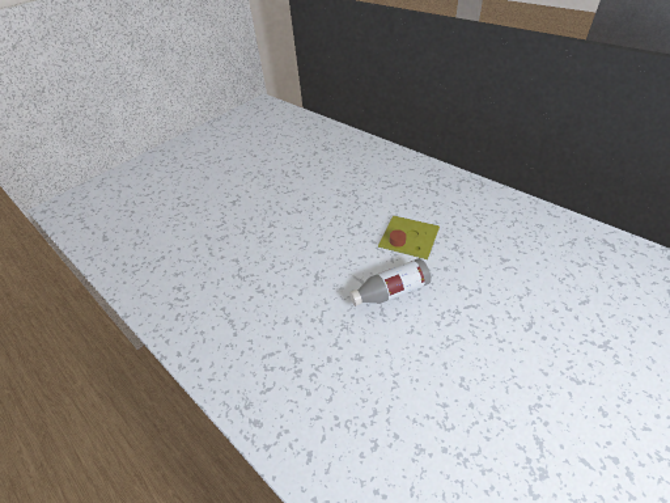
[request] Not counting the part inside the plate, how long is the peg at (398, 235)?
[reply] roughly 1.9 cm
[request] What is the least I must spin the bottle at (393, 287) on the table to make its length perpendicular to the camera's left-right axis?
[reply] roughly 71°
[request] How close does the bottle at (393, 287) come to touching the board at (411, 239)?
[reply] roughly 4.3 cm
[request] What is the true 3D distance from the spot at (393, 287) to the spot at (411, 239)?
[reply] roughly 18.0 cm
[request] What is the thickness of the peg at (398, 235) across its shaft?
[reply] roughly 3.7 cm
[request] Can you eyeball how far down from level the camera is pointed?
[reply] roughly 46°
